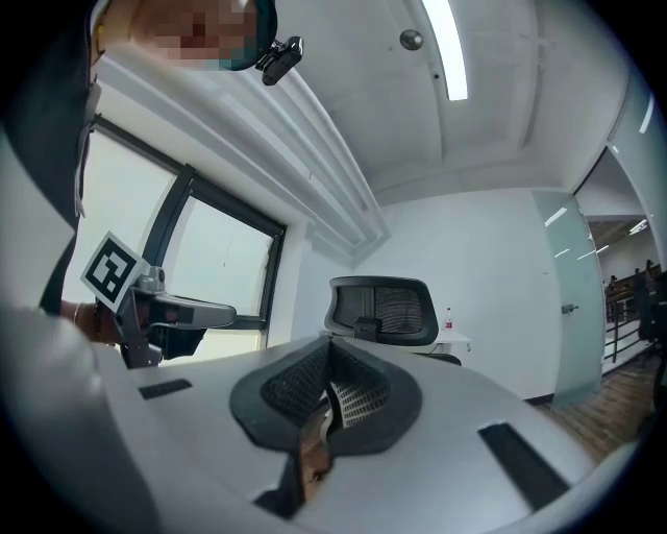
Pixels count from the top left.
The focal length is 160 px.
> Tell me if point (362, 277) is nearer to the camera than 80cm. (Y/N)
Y.
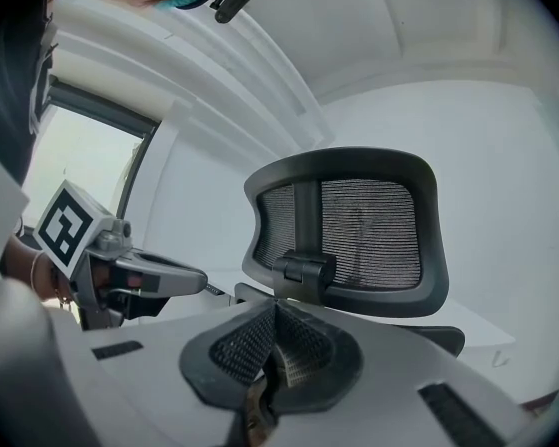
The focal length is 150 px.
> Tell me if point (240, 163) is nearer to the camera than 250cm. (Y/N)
Y.
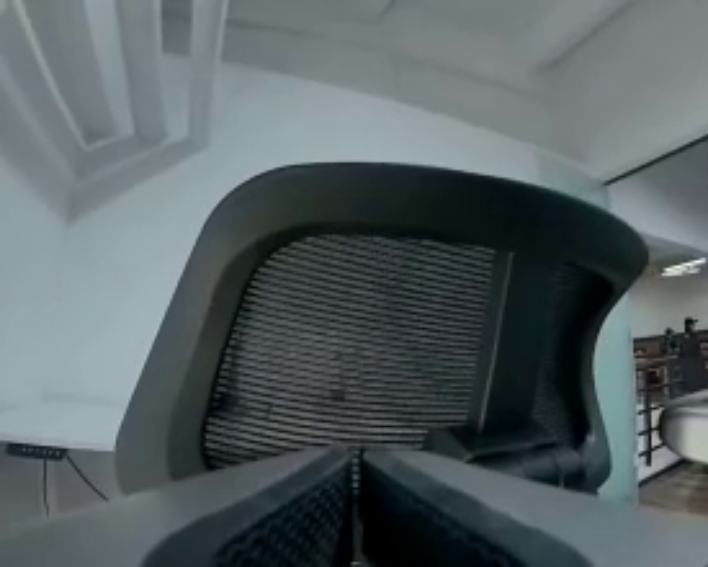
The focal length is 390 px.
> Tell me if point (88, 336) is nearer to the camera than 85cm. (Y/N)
N.
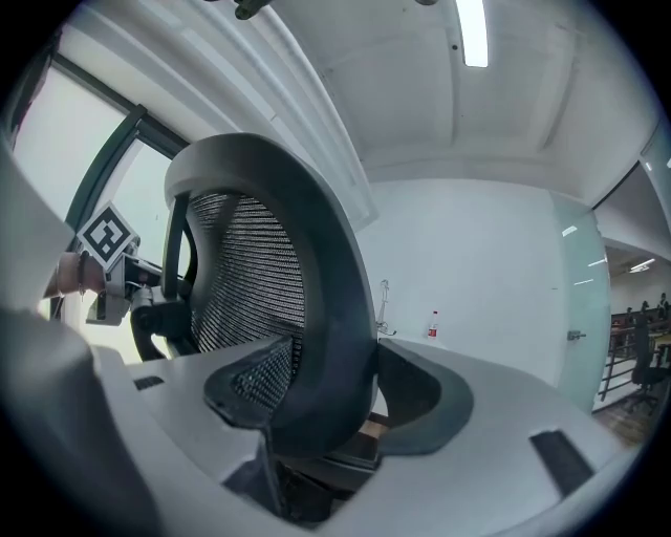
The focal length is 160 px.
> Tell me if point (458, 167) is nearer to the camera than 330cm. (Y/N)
Y.
